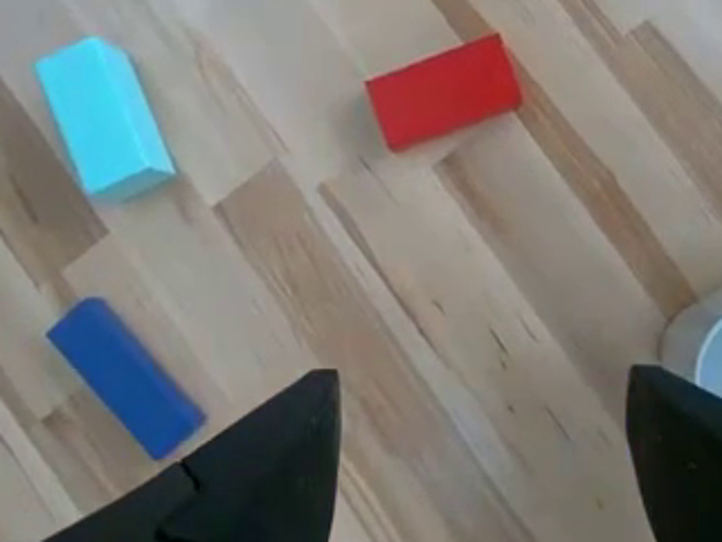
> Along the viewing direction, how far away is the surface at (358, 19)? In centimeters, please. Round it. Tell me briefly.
33 centimetres, roughly.
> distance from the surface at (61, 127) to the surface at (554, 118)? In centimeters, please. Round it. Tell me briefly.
Roughly 21 centimetres.
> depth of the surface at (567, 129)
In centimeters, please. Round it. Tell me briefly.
Its depth is about 32 centimetres.
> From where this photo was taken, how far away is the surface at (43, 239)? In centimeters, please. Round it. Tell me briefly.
Close to 35 centimetres.
